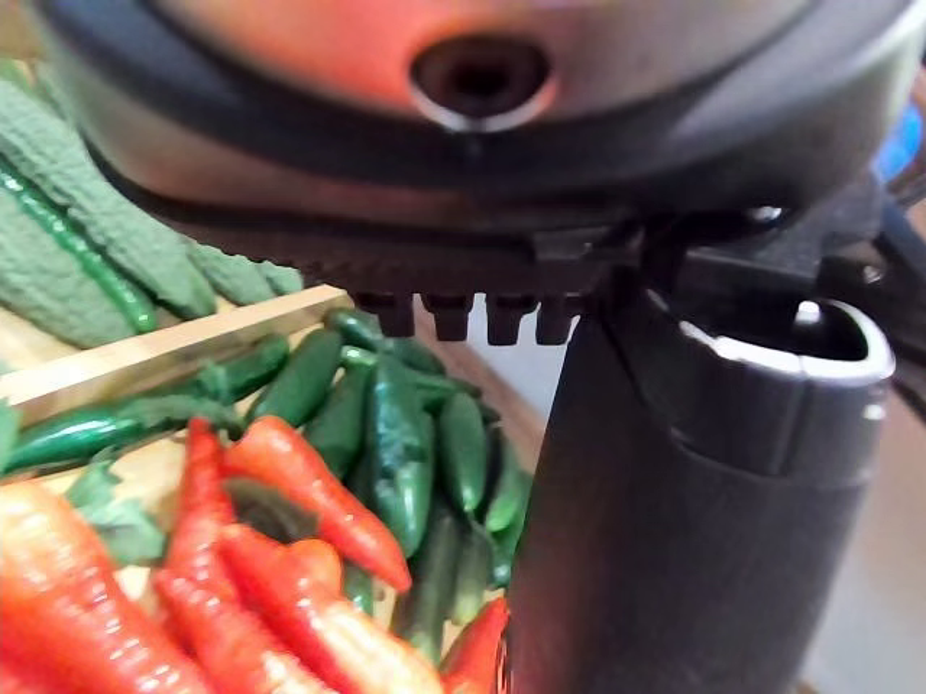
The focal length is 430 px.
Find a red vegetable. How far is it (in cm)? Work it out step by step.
Pixel: (275, 456)
Edge pixels: (243, 438), (401, 551)
Size in the image = √((401 − 243)² + (551 − 438)²) = 194 px
True size ≈ 11.9 cm
Depth = focal length × true size ÷ size in the image = 430 × 11.9 ÷ 194 = 26.4 cm
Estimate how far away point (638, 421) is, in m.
0.054
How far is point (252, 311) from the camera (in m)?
0.308
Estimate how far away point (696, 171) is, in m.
0.047
